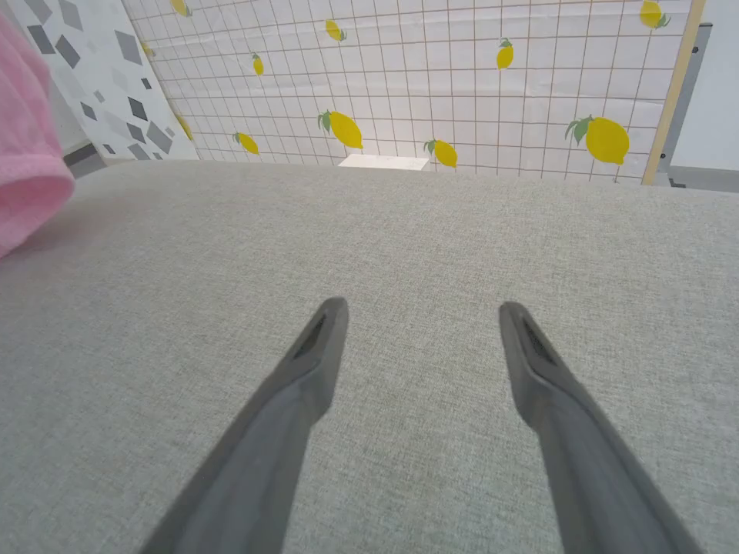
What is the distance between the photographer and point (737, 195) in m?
0.266

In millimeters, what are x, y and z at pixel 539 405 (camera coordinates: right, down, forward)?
(36, 28, 78)

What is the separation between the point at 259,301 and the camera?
249 millimetres

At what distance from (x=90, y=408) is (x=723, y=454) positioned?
0.296 meters

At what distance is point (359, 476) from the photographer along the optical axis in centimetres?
15.7

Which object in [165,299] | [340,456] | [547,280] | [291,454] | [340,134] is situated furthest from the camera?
[340,134]

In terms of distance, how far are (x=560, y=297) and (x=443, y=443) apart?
107 millimetres

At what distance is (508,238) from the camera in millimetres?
255

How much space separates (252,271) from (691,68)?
907mm

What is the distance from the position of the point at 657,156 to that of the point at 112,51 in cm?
138.4

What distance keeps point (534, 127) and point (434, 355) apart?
697mm

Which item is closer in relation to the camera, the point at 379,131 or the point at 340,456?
the point at 340,456

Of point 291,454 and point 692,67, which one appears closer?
point 291,454

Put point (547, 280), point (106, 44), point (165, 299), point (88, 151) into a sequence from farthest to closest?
point (88, 151) → point (106, 44) → point (165, 299) → point (547, 280)

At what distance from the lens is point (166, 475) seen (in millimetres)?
178

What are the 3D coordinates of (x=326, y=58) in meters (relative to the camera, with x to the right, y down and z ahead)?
(-0.091, -0.478, 0.838)

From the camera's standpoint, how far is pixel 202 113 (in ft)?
3.639

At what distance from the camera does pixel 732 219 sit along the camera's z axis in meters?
0.236

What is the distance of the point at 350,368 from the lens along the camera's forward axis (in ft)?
0.644

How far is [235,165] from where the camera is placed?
46.8 centimetres

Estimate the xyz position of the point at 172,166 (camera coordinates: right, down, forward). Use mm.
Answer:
(-244, -138, 500)

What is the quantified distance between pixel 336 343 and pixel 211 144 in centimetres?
124.6

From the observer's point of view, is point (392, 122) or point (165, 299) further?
point (392, 122)
